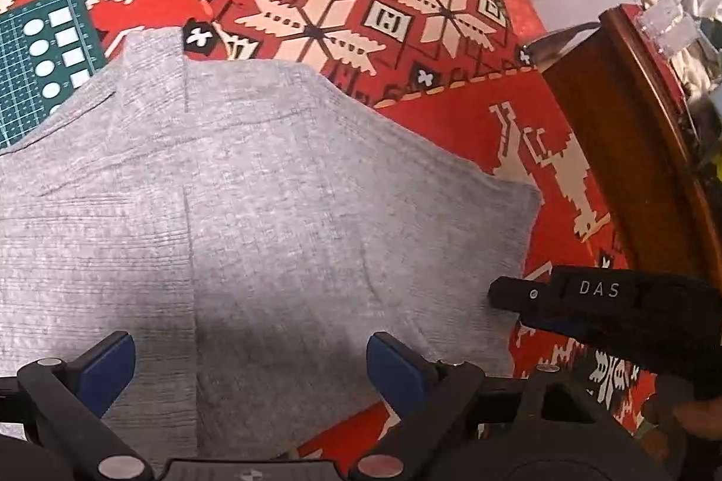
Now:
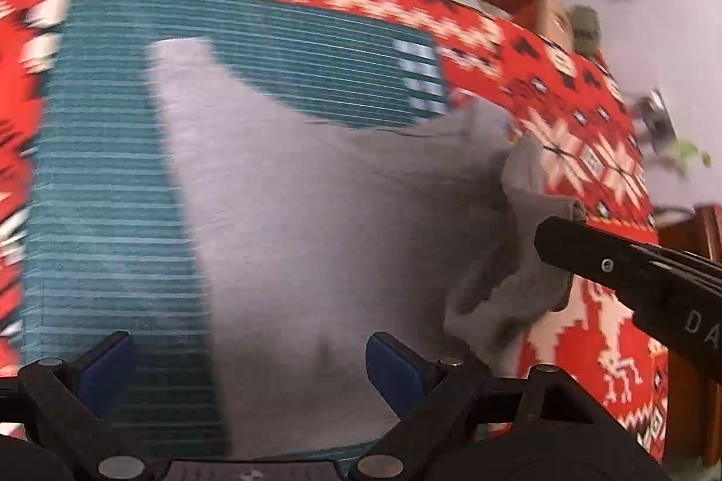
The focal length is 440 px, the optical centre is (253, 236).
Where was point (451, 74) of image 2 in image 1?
[107, 20]
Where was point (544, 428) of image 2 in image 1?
on the gripper
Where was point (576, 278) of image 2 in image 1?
[395, 197]
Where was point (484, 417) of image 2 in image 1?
on the gripper
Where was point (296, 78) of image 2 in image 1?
out of view
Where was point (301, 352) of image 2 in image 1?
out of view
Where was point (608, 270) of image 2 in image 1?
on the gripper
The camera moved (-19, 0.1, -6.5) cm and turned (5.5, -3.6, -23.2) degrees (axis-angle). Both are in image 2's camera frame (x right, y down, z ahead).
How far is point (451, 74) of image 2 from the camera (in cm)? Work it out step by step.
Match in image 1: (107, 20)
Lens distortion: too large to triangulate
Depth ≈ 33.1 cm
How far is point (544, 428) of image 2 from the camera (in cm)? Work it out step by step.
Match in image 1: it moves with the camera, so can't triangulate
Depth ≈ 6.1 cm
